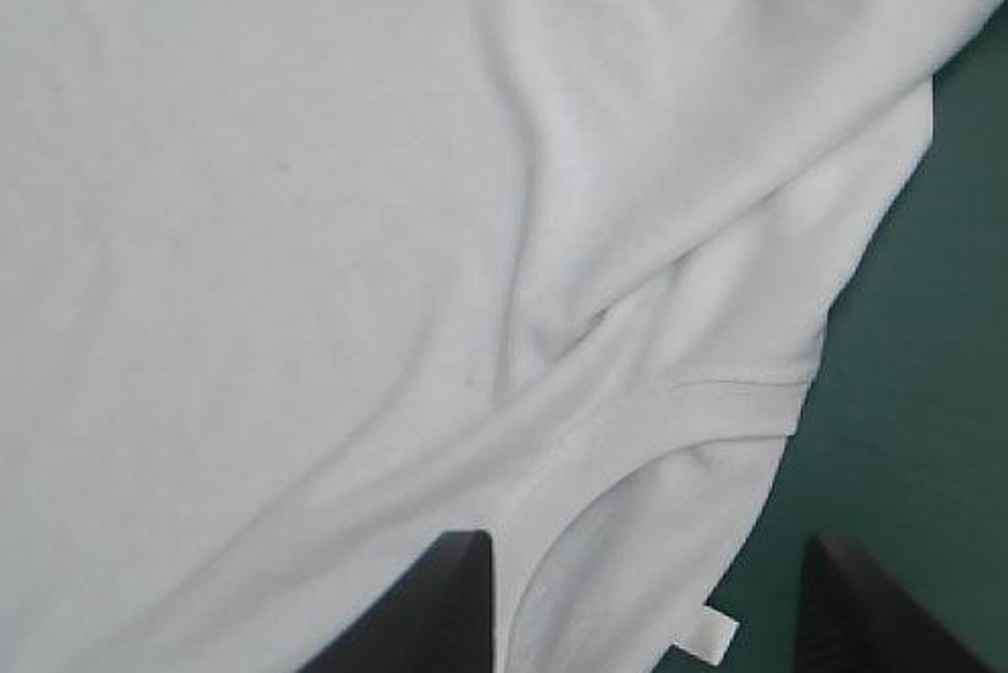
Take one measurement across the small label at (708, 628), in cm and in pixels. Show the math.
True size ≈ 1.6 cm
Edge pixels: (695, 656), (718, 610)
Size in pixels = √((718 - 695)² + (656 - 610)²) = 51 px
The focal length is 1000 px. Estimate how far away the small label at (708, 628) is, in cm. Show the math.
Distance from the camera = focal length × true size / size in pixels = 1000 × 1.6 / 51 = 31.4 cm
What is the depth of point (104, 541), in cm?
35.1
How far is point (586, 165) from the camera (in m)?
0.351
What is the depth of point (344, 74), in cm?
37.2
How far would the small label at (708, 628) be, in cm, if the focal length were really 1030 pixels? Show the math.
Distance from the camera = focal length × true size / size in pixels = 1030 × 1.6 / 51 = 32.3 cm
